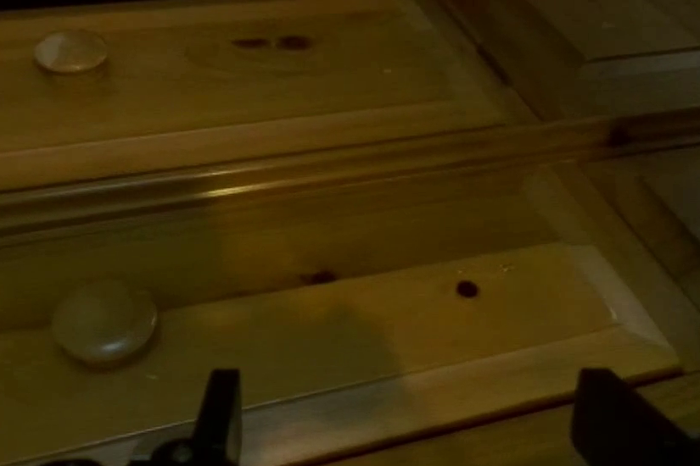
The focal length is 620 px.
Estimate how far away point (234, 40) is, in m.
0.443
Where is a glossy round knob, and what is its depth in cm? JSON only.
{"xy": [72, 49], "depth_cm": 40.7}
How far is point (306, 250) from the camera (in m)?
0.332
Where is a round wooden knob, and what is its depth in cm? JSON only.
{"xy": [106, 314], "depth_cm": 27.9}
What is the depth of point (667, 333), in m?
0.311
